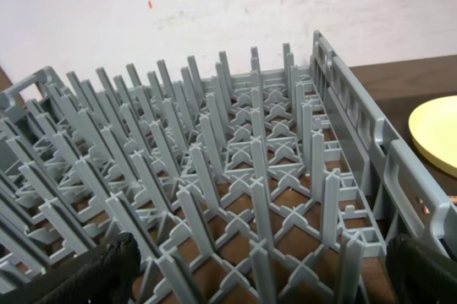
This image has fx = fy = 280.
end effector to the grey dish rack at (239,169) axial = 21.1 centimetres
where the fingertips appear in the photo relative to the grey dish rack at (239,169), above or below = below
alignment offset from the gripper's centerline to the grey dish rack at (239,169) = 2.3 centimetres to the left; 8.8 centimetres down
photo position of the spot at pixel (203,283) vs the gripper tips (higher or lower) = lower
